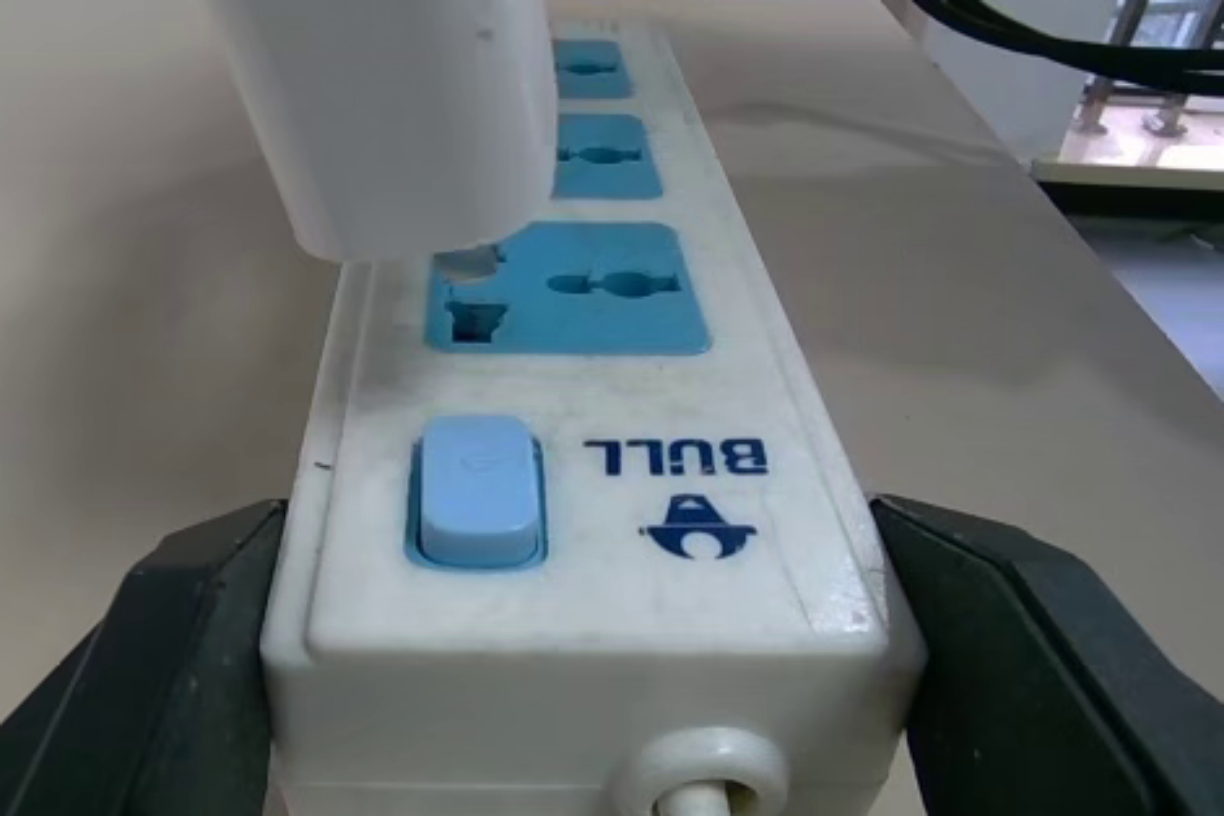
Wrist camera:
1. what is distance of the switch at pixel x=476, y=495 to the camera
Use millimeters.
93 millimeters
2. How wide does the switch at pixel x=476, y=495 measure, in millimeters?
12 millimeters
